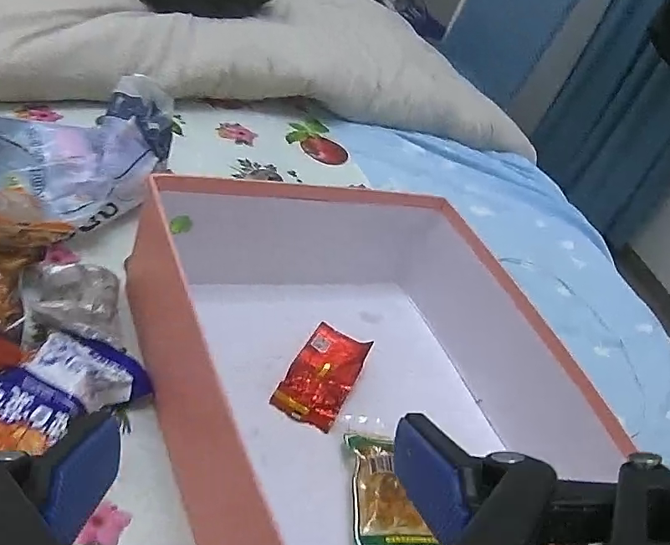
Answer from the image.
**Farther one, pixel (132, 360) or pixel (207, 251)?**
pixel (207, 251)

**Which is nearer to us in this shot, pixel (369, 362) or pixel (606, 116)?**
pixel (369, 362)

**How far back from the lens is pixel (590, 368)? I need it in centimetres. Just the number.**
72.1

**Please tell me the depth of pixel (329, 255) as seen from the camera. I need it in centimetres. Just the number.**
61.6

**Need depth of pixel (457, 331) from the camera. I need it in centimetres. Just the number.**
61.7

